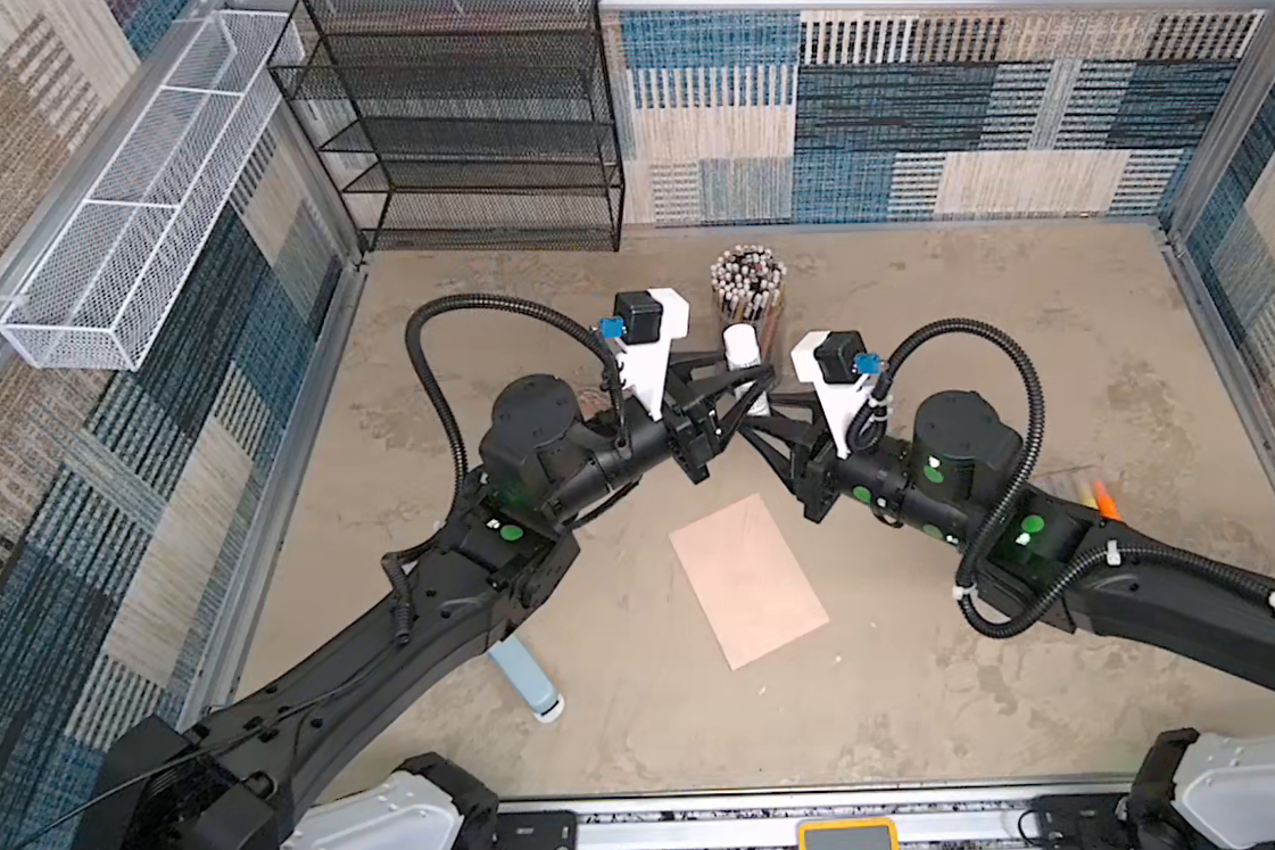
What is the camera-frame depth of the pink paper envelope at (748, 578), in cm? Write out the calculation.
True size ≈ 15.8 cm
Edges: (715, 511), (782, 645)
Size in the image = √((782 - 715)² + (645 - 511)²) = 150 px
Focal length ≈ 860 px
Depth = focal length × true size / size in the image = 860 × 15.8 / 150 = 90.6 cm
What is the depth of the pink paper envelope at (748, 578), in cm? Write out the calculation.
True size ≈ 10.9 cm
Edges: (701, 602), (794, 555)
Size in the image = √((794 - 701)² + (602 - 555)²) = 104 px
Depth = focal length × true size / size in the image = 860 × 10.9 / 104 = 90.1 cm
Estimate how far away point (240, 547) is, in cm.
98.7
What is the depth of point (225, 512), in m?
0.958
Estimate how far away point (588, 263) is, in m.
1.192
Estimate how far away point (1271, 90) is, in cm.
105.3
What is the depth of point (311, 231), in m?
1.171
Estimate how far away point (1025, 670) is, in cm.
85.0
